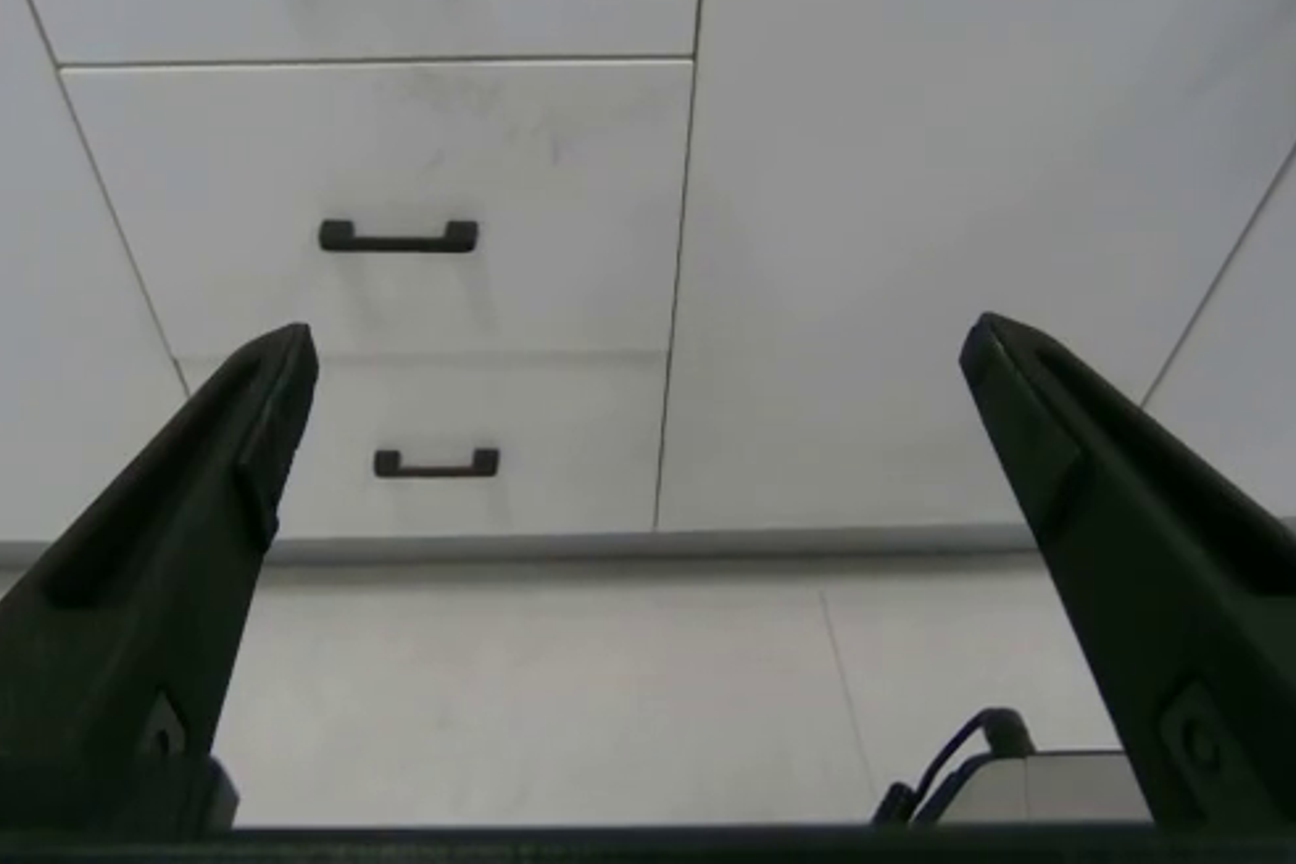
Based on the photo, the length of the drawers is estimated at 14 in.
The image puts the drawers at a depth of 22 in.
